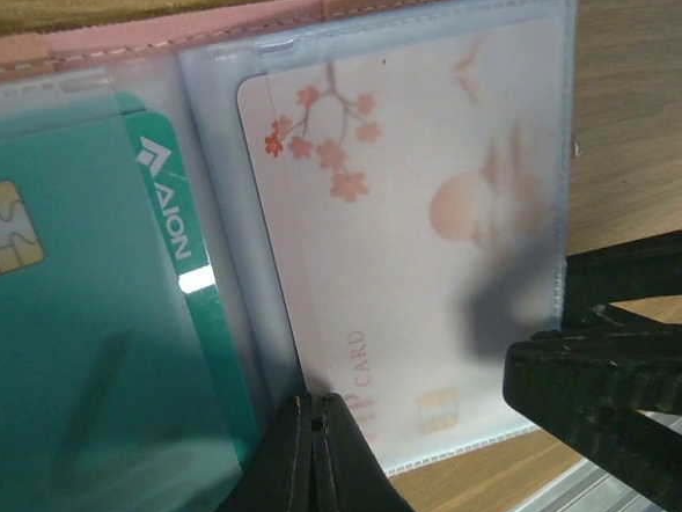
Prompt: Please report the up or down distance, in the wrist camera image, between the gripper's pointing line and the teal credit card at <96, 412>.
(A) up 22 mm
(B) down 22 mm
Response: A

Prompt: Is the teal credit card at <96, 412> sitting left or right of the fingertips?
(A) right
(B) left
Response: B

